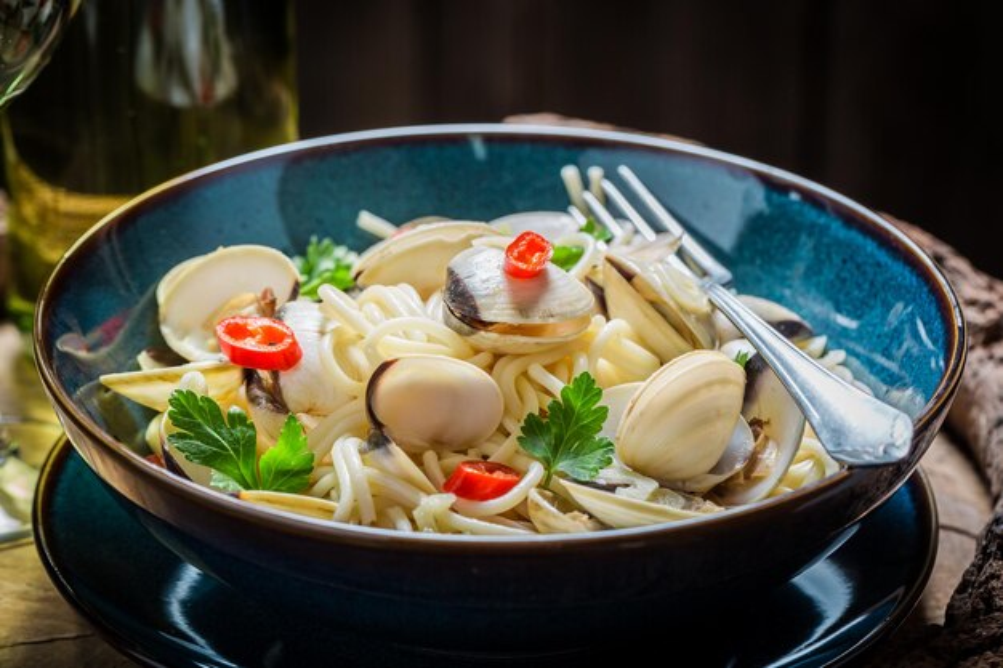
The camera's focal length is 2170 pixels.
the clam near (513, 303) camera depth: 21 inches.
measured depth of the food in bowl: 20 inches.
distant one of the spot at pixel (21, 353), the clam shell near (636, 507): The spot at pixel (21, 353).
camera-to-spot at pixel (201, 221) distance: 25 inches.
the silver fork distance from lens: 20 inches.
